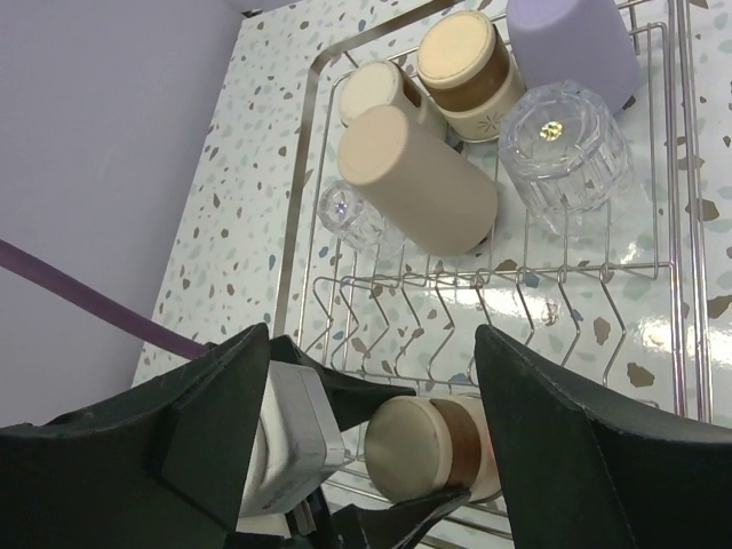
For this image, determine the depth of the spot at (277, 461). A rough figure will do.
6 in
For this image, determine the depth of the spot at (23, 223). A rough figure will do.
24 in
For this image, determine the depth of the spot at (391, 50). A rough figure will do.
21 in
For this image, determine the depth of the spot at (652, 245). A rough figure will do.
13 in
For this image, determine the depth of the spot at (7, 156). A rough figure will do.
23 in
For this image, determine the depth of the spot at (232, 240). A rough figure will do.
25 in
